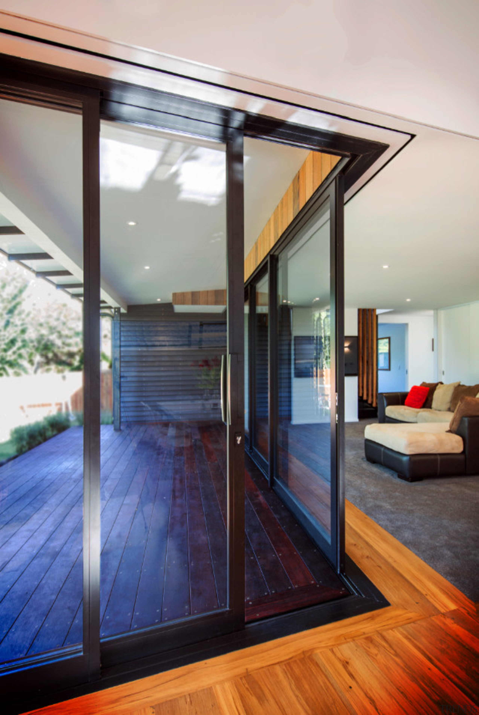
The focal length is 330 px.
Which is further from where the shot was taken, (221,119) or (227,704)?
(221,119)

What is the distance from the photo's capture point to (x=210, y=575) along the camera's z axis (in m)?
1.62

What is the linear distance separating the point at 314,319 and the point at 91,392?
5.46 feet

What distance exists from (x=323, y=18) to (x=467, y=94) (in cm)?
78

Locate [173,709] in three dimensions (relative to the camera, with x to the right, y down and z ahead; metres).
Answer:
(-0.24, 1.28, 1.21)

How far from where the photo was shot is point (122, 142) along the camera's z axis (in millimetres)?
1501

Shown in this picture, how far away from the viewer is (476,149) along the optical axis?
1.79 meters

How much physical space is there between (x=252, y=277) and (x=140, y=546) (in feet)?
10.4

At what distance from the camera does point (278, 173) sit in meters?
2.31

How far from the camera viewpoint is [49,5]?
1.08 metres

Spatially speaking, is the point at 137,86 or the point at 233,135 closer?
the point at 137,86

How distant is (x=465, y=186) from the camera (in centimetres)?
224

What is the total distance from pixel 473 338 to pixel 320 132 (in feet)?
22.6

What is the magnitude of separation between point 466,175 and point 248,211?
1.54m

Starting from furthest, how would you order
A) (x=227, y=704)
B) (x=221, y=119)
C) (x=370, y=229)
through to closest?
(x=370, y=229) > (x=221, y=119) > (x=227, y=704)

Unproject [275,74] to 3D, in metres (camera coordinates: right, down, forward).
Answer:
(0.14, -1.12, 1.31)

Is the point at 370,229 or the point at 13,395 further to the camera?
the point at 370,229

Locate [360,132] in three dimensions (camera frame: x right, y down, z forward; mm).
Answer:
(593, -1102, 1618)

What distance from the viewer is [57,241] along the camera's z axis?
138 cm

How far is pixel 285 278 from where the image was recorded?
306cm

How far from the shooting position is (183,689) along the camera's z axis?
4.21ft

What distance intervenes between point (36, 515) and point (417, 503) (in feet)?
10.1

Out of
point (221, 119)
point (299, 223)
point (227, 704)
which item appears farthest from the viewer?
point (299, 223)
